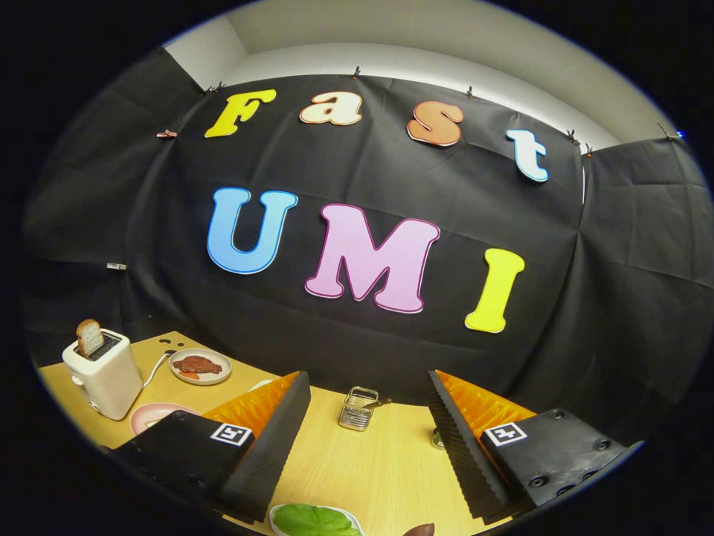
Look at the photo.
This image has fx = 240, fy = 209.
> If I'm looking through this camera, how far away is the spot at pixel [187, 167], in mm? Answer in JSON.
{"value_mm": 780}
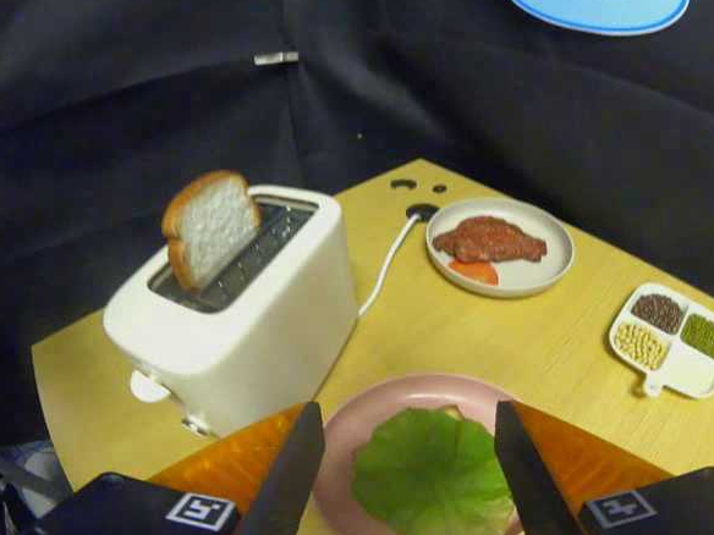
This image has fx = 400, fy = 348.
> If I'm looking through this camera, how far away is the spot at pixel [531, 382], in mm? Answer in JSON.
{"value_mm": 363}
